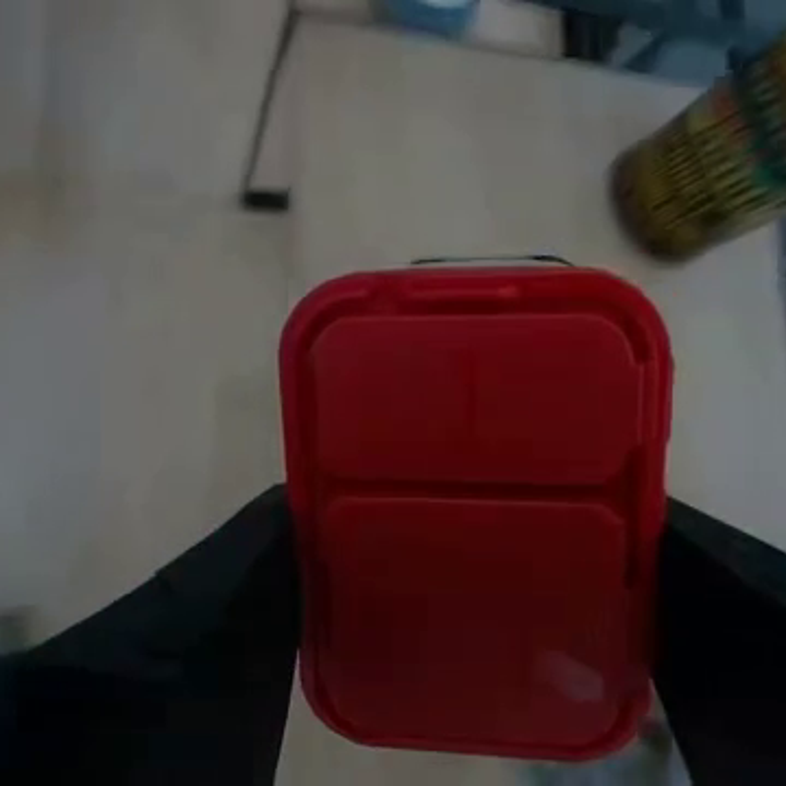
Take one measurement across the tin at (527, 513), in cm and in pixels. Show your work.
Physical size ≈ 4.7 cm
Endpoints: (291, 513), (664, 513)
Apparent size = 664 − 291 = 373 px
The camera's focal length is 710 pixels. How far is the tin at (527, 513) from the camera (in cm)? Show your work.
Depth = focal length × physical size / apparent size = 710 × 4.7 / 373 = 8.9 cm
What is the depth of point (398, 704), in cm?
9.4
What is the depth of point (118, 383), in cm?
33.9
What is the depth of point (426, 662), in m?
0.092
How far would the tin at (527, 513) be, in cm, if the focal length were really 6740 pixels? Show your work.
Depth = focal length × physical size / apparent size = 6740 × 4.7 / 373 = 84.9 cm
